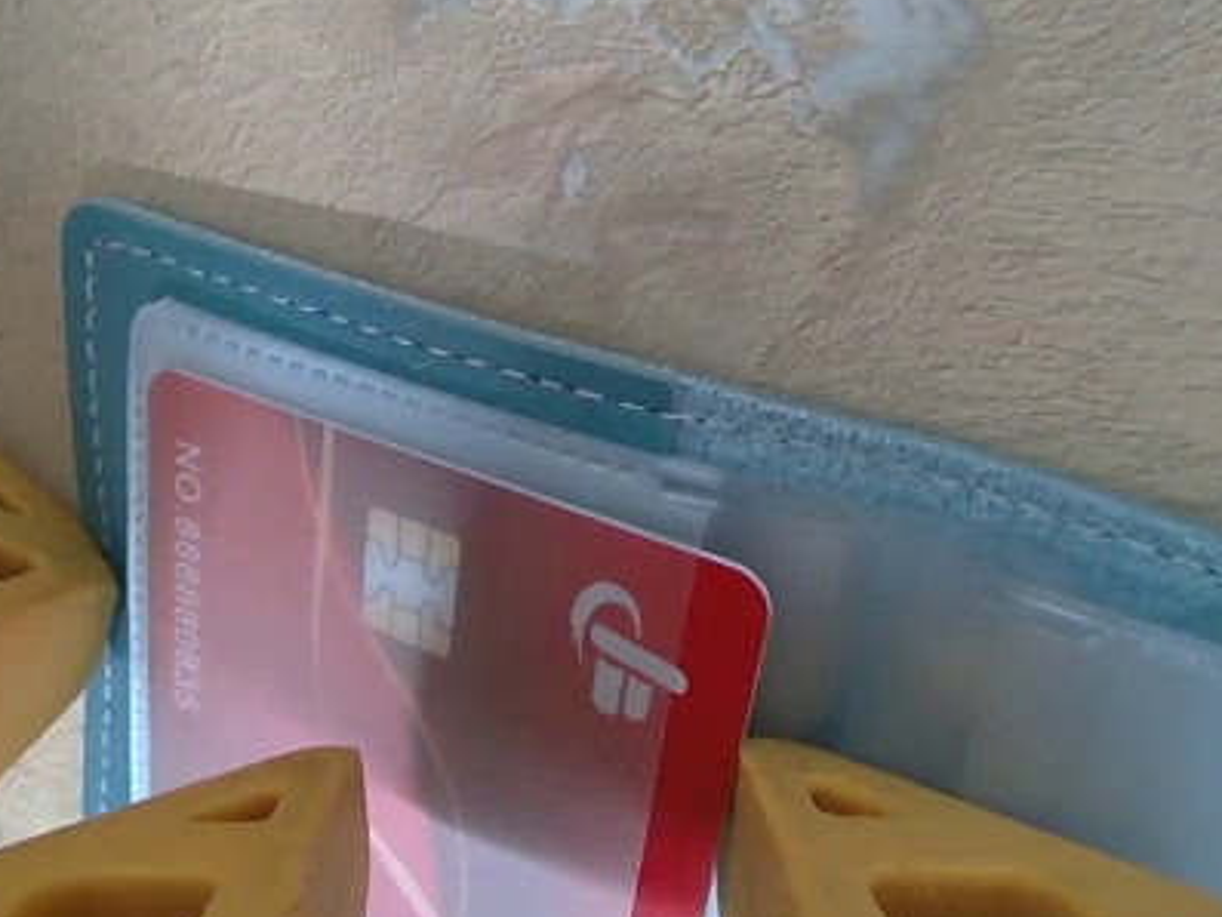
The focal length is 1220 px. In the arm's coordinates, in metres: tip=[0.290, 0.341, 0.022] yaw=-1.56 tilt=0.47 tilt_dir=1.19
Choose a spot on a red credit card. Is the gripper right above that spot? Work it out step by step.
Red credit card: pixel (534, 669)
Going straight down, the gripper lands at: (548, 796)
Gap right in the picture ≈ -0.002 m
Gap up in the picture ≈ 0.011 m
Picture right, in the arm's axes = (cos(yaw), sin(yaw)) = (cos(-1.56), sin(-1.56)) = (0.011, -1.000)
Picture up, in the arm's axes = (-sin(yaw), cos(yaw)) = (1.000, 0.011)
Move = gap right · picture right + gap up · picture up = -0.002 · (0.011, -1.000) + 0.011 · (1.000, 0.011) = (0.011, 0.002) m
Goal = tip + move = (0.290, 0.341) + (0.011, 0.002) = (0.301, 0.343) m
Length of the move = √(0.011² + 0.002²) = 0.011 m
Lined up (within 0.02 m)? 0.011 < 0.02, so yes
